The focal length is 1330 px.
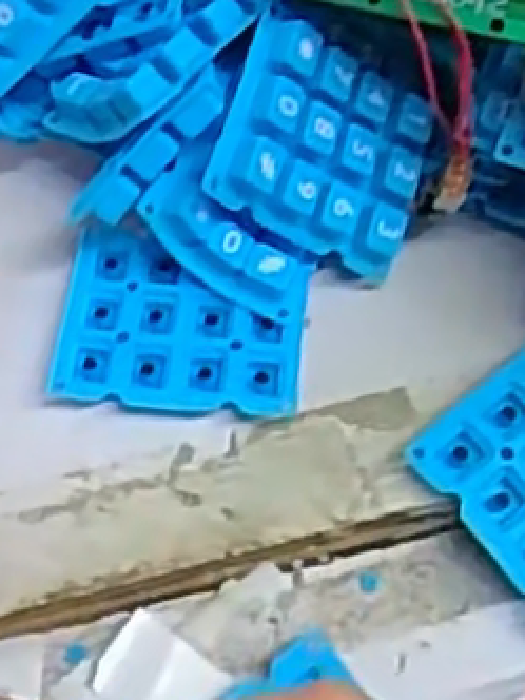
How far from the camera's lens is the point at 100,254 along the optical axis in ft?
1.126

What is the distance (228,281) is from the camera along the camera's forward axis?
0.329 m

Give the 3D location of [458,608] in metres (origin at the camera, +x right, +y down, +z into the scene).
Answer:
(0.045, 0.059, 0.317)

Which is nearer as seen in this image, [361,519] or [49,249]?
[361,519]

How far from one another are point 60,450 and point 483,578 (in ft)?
0.342

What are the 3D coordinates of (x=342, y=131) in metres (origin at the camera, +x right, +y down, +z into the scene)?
(0.020, -0.053, 0.323)

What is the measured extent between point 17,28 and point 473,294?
5.23 inches

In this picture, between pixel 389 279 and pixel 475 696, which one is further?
pixel 389 279

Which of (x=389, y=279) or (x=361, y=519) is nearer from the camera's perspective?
(x=361, y=519)

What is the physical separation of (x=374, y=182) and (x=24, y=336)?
3.78 inches

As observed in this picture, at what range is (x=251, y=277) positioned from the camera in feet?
1.073

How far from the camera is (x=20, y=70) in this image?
321 mm

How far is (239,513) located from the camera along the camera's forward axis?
31.3cm

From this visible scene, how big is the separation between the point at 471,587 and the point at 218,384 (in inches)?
2.98

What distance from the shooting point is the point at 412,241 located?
351mm

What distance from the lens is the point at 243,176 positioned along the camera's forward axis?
304 mm

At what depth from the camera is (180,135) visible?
0.309 meters

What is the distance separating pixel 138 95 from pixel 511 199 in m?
0.102

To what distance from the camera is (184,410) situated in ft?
1.059

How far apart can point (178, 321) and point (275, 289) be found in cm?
2.6

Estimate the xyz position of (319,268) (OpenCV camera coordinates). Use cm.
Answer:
(1.5, -2.1, 34.2)
